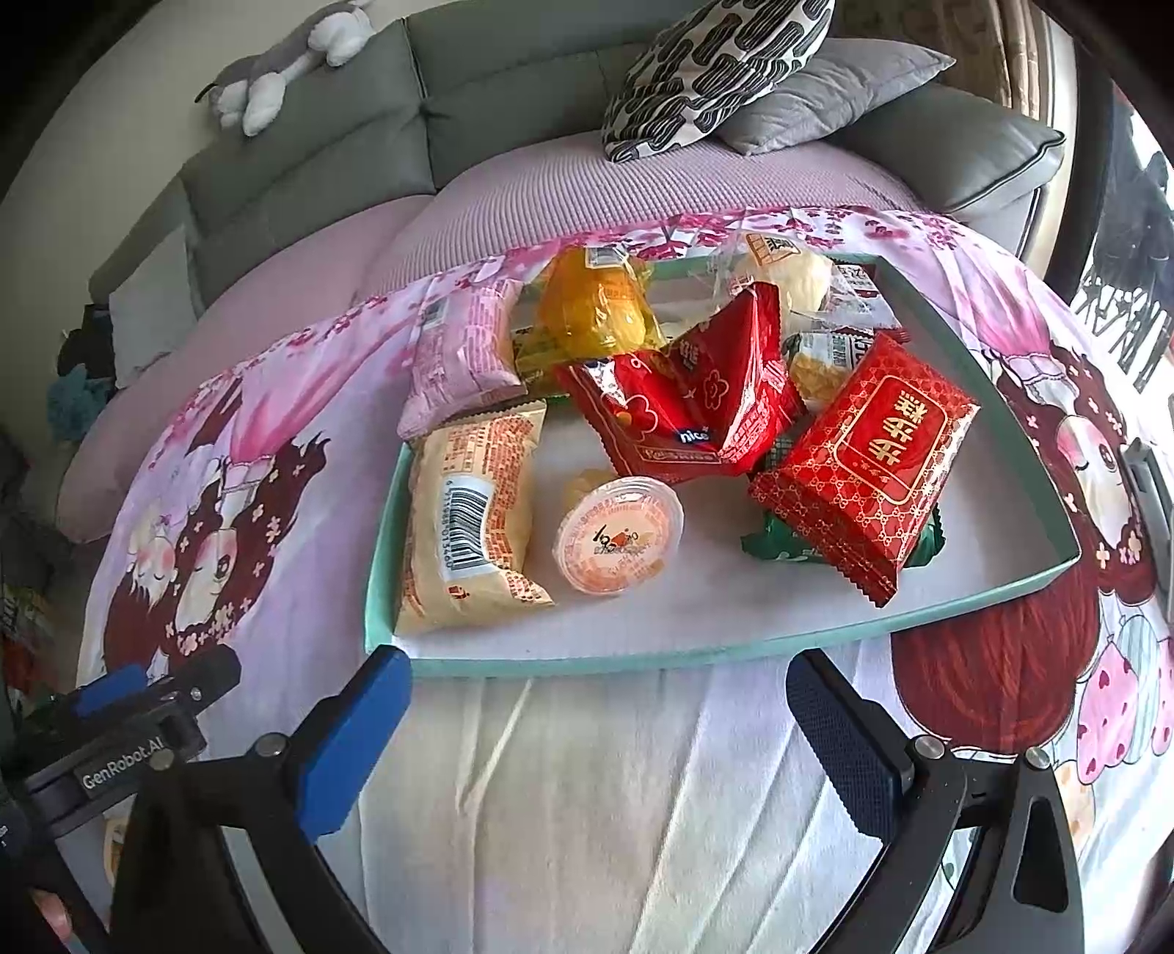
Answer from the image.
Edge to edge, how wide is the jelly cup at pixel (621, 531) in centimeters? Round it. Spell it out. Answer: five centimetres
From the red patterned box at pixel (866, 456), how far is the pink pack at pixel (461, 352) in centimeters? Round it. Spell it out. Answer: seventeen centimetres
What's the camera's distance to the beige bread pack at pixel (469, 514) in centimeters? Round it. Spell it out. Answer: sixteen centimetres
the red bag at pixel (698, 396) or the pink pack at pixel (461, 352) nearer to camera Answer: the red bag
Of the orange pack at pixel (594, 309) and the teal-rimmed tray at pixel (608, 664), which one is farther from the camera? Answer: the orange pack
